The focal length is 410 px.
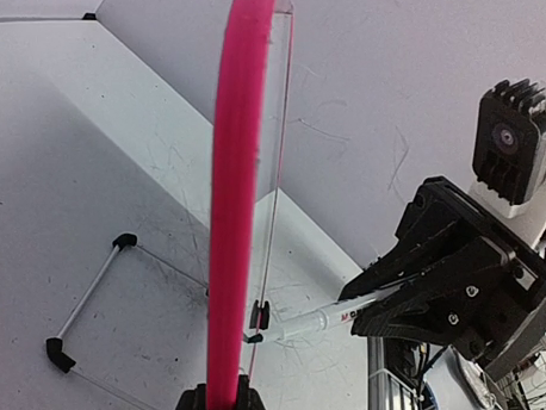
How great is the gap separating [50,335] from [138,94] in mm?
431

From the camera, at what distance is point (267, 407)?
34.7cm

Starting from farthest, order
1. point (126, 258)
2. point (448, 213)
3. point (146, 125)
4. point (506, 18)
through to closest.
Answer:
point (506, 18) > point (146, 125) > point (126, 258) > point (448, 213)

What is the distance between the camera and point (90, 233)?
0.33 metres

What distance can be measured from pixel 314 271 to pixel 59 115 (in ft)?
1.37

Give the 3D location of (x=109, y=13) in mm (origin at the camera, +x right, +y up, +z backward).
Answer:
(-312, 375, -684)

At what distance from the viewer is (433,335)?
0.20m

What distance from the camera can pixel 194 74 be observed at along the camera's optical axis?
70.5 cm

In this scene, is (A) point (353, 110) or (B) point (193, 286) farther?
(A) point (353, 110)

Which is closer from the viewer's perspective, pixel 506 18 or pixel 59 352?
pixel 59 352

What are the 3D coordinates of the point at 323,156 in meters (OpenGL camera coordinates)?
(0.091, 0.085, -0.718)

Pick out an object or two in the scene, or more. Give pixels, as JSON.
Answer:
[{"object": "thin wire stand", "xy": [97, 280]}]

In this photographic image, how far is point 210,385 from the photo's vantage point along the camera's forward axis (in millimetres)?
77

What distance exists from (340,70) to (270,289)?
394 millimetres

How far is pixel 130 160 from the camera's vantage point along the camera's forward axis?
17.76 inches

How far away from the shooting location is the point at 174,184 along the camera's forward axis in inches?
19.06

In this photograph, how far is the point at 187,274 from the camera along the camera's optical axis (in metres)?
0.39

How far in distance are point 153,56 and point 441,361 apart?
829 mm
